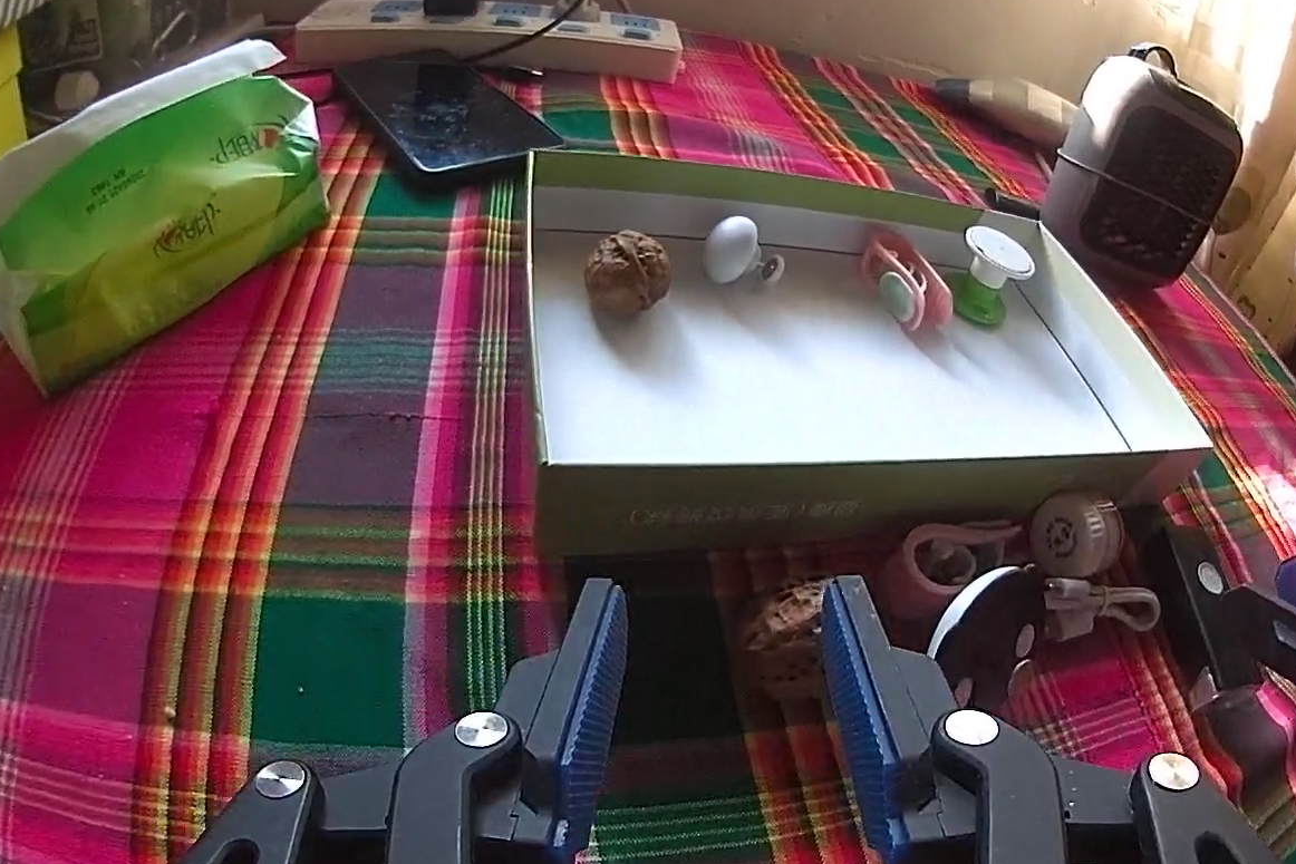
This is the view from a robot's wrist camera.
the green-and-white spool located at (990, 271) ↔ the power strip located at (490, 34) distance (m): 0.315
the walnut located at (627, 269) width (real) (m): 0.028
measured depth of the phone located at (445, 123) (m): 0.279
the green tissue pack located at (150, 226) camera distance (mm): 156
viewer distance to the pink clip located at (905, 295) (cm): 25.8
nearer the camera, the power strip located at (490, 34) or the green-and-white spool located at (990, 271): green-and-white spool
